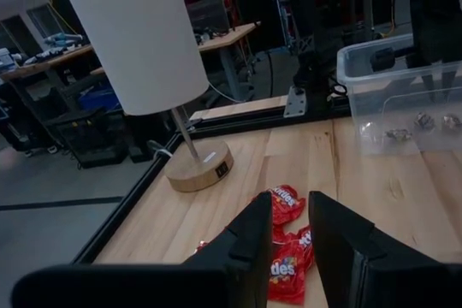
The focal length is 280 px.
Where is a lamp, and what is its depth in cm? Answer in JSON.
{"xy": [138, 30], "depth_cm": 38.9}
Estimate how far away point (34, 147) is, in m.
3.513
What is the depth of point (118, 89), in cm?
43.6
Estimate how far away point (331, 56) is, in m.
0.562
